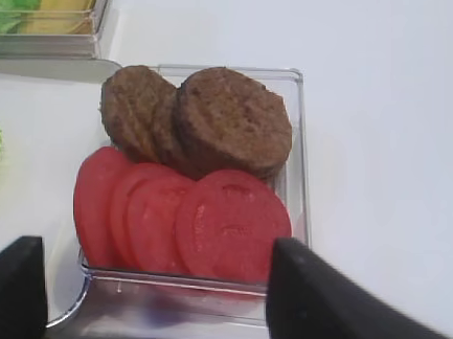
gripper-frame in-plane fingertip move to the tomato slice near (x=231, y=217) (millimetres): right: 48, down: 79
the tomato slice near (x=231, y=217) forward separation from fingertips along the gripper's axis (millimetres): 184
